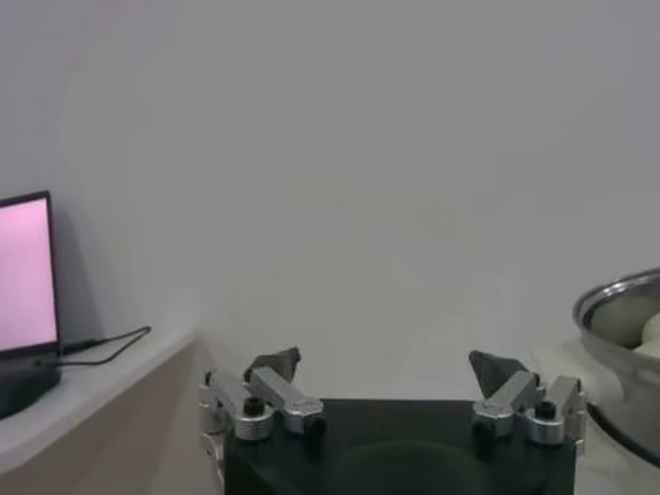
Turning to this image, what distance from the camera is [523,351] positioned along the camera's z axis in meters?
0.634

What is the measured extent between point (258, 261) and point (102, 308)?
27.1cm

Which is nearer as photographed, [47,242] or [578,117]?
[578,117]

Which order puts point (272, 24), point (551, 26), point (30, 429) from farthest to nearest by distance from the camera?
point (272, 24), point (551, 26), point (30, 429)

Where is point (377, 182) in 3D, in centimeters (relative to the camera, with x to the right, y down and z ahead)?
(7.0, -9.4, 64.1)

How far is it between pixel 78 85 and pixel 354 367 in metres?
0.597

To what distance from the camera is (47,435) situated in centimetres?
42.0

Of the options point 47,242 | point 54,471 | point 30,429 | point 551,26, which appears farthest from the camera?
point 54,471

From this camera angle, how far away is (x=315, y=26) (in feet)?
2.060

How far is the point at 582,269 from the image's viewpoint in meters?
0.604

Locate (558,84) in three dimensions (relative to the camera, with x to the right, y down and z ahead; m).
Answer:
(0.314, -0.224, 0.580)

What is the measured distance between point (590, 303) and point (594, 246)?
0.245 m

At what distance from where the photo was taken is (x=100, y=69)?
69.0cm

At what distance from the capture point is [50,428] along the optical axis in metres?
0.424

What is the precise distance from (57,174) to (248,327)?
14.96 inches

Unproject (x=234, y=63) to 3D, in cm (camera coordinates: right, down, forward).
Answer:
(-13.7, -26.5, 65.5)

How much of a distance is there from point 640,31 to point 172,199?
0.704m

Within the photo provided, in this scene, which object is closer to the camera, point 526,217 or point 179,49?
point 526,217

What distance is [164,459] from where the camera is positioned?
76.0 cm

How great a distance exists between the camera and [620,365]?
0.924ft

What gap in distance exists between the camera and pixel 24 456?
15.55 inches

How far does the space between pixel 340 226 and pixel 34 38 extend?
0.538m
